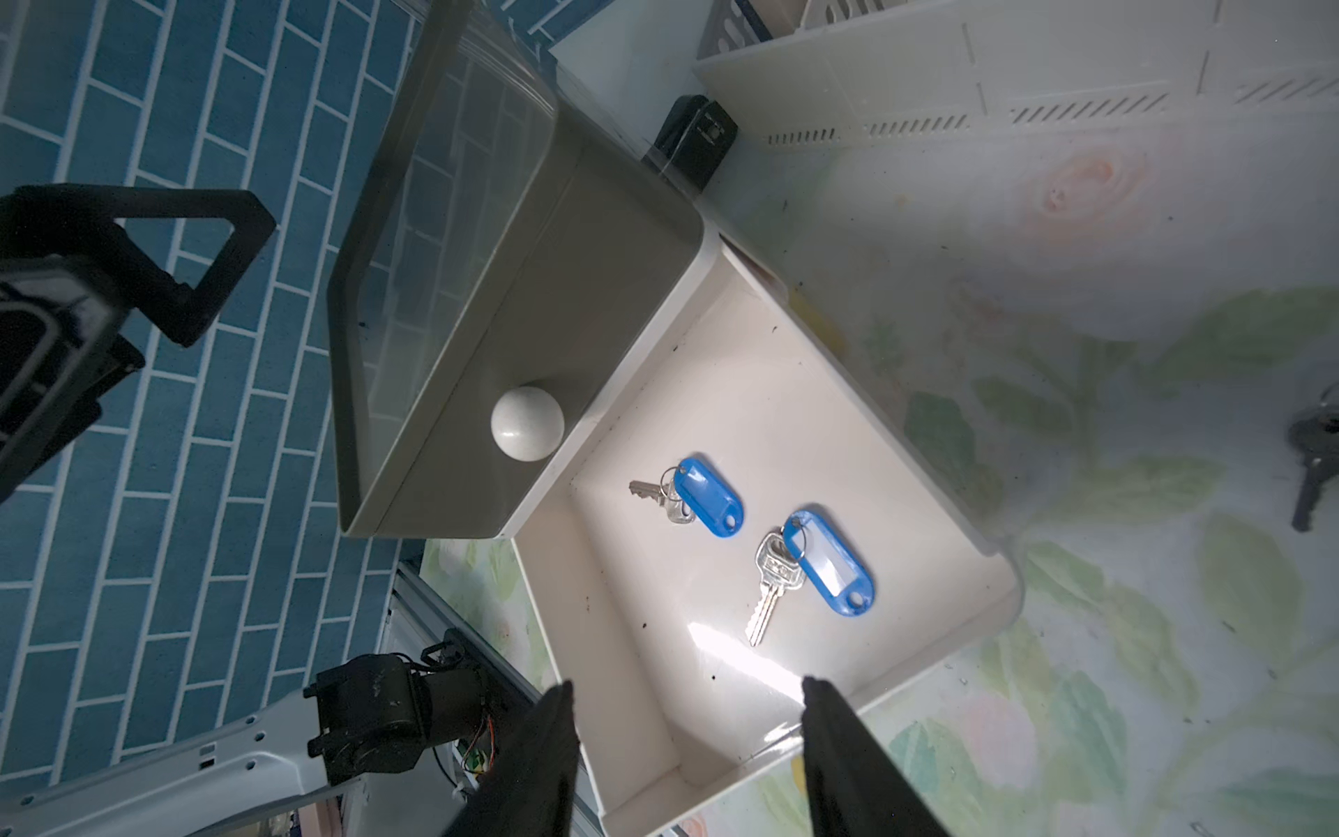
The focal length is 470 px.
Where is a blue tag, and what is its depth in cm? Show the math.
Location: (699, 486)
Opposite edges: (679, 465), (739, 529)
Apparent span = sqrt((739 - 679)**2 + (529 - 465)**2) = 88 px
Actual span ~ 4.6 cm
Depth = focal length * actual span / apparent span = 470 * 4.6 / 88 = 24.6 cm
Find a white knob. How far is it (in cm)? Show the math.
Location: (527, 413)
Opposite edges: (491, 424), (564, 424)
Apparent span = 564 - 491 = 73 px
Actual span ~ 2.9 cm
Depth = focal length * actual span / apparent span = 470 * 2.9 / 73 = 18.7 cm
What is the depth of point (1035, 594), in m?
0.221
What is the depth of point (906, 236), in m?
0.284
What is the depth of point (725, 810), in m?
0.305
